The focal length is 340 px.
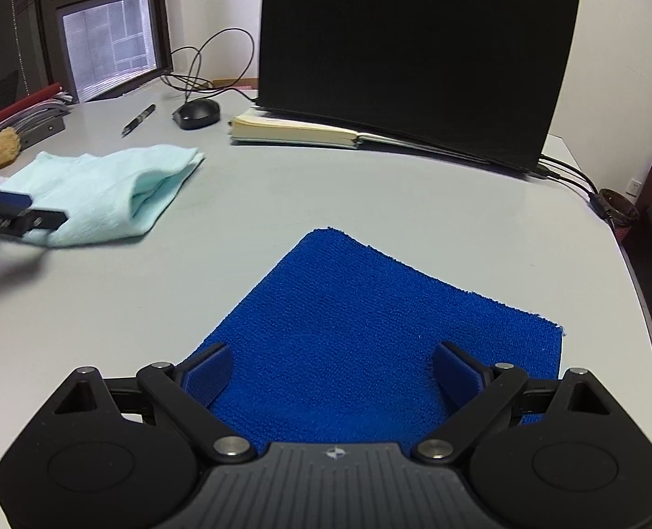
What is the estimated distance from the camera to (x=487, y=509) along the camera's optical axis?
0.038m

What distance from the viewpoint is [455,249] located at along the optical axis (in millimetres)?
226

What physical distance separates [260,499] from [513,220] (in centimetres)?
27.6

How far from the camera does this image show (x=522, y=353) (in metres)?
0.134

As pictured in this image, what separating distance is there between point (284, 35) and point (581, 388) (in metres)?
0.369

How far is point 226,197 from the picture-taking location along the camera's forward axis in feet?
0.920

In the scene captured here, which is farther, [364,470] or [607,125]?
[607,125]

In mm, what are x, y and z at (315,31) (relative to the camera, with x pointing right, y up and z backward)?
(-11, 230, -285)

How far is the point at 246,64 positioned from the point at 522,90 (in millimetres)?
1755

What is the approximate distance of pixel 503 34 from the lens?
0.742ft

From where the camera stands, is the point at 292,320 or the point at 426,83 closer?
the point at 292,320

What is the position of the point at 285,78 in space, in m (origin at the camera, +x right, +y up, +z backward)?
(-0.044, 0.197, -0.327)

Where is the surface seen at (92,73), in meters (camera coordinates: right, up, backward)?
(-1.035, 0.844, -1.089)

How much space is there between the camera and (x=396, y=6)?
245 mm

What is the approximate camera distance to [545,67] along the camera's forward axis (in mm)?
228

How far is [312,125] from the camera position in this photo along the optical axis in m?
0.342

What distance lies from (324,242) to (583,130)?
5.814 ft

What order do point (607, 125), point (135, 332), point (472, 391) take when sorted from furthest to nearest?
point (607, 125) > point (135, 332) > point (472, 391)

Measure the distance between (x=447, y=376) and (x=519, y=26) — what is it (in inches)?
11.78

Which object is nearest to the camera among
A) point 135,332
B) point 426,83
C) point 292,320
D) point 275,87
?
point 292,320

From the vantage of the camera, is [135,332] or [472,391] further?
[135,332]

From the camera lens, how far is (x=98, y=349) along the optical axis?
16.3cm

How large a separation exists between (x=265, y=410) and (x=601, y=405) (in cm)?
10.6
